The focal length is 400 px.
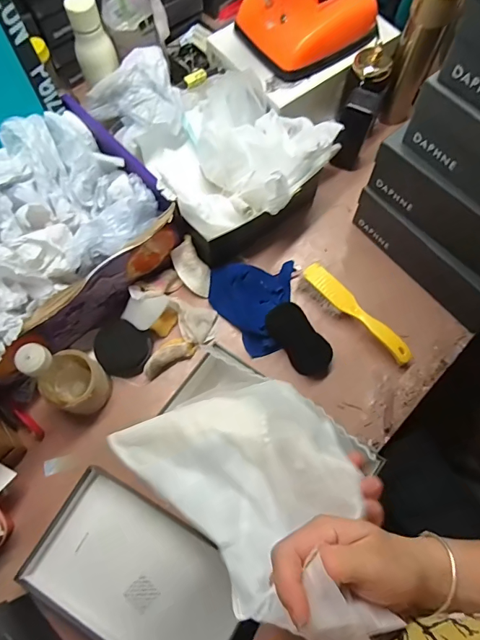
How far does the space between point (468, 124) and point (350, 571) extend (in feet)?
1.75

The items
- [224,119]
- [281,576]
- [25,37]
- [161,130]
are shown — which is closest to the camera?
[281,576]

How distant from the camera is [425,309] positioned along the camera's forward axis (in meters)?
0.71

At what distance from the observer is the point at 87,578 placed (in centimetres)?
55.9

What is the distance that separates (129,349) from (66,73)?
624 millimetres

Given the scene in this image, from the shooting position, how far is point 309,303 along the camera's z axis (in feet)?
2.36

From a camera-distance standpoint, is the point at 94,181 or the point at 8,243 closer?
the point at 8,243

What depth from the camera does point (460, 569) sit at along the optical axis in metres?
0.28

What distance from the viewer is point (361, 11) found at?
2.432 ft

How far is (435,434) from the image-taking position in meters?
1.18

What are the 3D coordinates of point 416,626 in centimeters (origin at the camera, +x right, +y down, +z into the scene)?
(12.1, 21.1, 25.8)

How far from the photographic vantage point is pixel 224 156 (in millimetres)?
682

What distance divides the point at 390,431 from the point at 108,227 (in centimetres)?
55.5

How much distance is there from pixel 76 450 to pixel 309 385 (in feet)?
1.33

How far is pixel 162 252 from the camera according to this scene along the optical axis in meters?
0.69

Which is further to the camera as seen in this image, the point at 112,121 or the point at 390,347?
the point at 112,121

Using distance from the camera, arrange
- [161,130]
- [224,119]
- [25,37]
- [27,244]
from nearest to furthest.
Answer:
1. [27,244]
2. [25,37]
3. [224,119]
4. [161,130]

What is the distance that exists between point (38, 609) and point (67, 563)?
0.07m

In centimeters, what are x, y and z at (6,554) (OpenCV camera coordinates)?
(-36.3, 36.7, 59.2)

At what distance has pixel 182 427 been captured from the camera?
0.36 m

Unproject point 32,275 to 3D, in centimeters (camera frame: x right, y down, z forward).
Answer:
(-28.6, -5.9, 56.1)

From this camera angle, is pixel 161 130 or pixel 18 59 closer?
pixel 18 59

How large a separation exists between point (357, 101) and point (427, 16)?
14.6 centimetres
